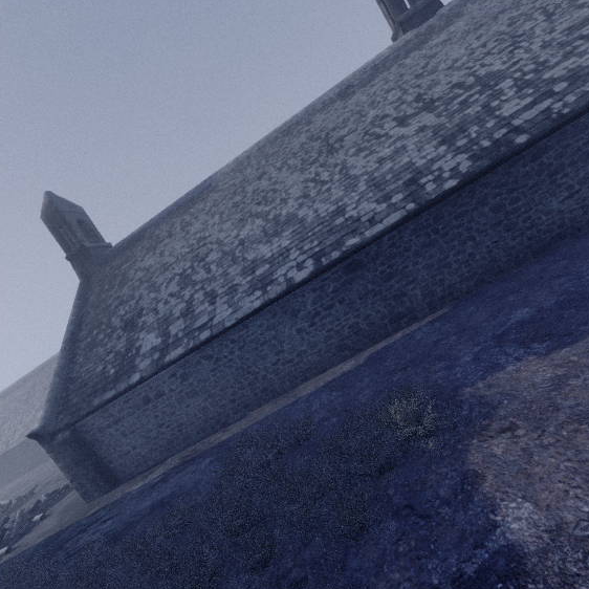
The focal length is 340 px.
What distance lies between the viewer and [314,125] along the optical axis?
565 inches

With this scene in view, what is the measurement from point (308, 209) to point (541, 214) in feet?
22.2

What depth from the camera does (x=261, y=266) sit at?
11.2 metres

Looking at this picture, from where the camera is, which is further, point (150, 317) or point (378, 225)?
point (150, 317)

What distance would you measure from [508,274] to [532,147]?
334cm

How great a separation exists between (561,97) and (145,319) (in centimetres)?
1478

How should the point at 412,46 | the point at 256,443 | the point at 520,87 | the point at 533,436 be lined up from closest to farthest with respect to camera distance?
the point at 533,436 < the point at 256,443 < the point at 520,87 < the point at 412,46

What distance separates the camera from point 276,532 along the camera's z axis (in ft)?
15.6

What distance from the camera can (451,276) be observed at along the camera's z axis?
9431 mm

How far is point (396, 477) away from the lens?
4.74 meters

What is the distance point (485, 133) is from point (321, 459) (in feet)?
31.1

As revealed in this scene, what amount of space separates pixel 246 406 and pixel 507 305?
27.0 feet

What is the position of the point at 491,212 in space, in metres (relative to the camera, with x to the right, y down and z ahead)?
(5.40, -2.25, 8.96)

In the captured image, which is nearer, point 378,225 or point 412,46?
point 378,225

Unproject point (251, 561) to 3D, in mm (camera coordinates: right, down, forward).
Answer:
(-582, 3626, 4547)

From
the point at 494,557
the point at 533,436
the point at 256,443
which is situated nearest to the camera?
the point at 494,557

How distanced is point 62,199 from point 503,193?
20.0 meters

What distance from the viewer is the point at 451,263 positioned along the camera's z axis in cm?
937

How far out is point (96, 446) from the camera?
12.5 meters

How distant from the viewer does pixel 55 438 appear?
12.4m

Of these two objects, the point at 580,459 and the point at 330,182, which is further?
the point at 330,182

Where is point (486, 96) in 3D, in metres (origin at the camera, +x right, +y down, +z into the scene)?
(5.81, -5.95, 9.91)

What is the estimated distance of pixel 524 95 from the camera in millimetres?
9165
